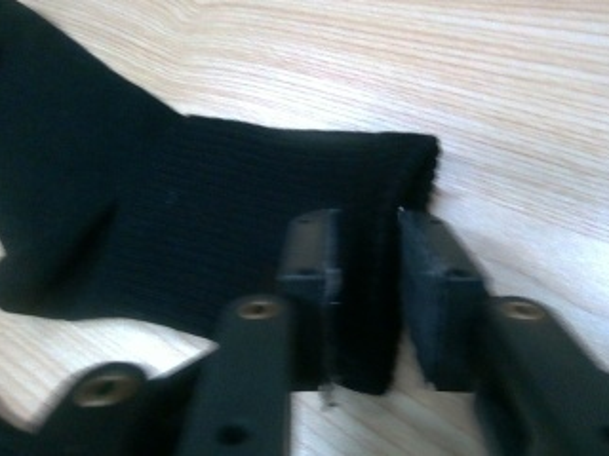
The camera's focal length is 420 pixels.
Operator: Where along the depth axis is the spot at pixel (330, 377), counting from the camera in meters? Roughly is fine.
Robot: 0.08 m.
Operator: Which has the larger depth value, the spot at pixel (358, 185) or the spot at pixel (42, 76)?
Robot: The spot at pixel (42, 76).
Operator: I want to know how far the spot at pixel (143, 341) is from the camera. Measure in meters. Roughly is fine.
Robot: 0.12 m.
Operator: Report the point-to-point distance between the spot at pixel (143, 341) and the spot at pixel (608, 171). Measure in meters. Roughly is fine.
Robot: 0.14 m.
Operator: Can you tell how far the spot at pixel (608, 171) is from the camera in meters? Roughly is fine.
Robot: 0.11 m.
Operator: Where along the depth axis is the spot at pixel (509, 59), counting from the camera in meters? Roughly is fine.
Robot: 0.14 m.
Operator: What's the z-distance of the spot at pixel (554, 177) from the camera in meters? Roughly is fine.
Robot: 0.12 m.
